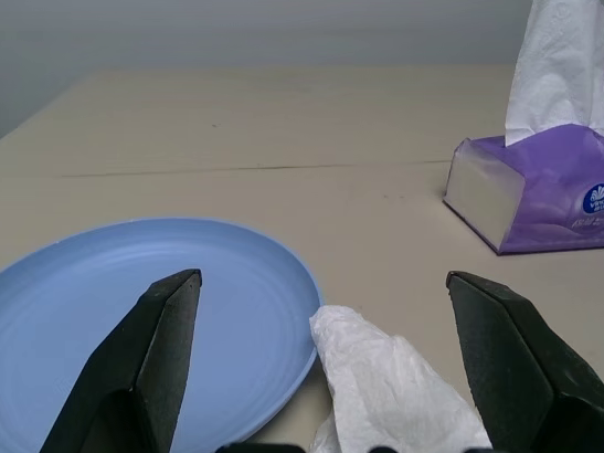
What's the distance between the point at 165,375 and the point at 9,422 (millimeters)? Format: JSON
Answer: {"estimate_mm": 143}
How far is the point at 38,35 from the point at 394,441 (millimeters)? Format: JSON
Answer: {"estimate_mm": 1398}
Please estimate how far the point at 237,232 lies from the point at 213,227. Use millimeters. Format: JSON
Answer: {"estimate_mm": 19}
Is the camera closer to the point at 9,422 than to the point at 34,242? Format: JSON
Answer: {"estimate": true}
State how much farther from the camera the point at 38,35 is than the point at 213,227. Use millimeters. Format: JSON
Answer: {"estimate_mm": 865}
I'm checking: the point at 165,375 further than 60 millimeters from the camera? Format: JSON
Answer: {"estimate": true}
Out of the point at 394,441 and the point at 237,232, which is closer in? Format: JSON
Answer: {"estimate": "point at 394,441"}
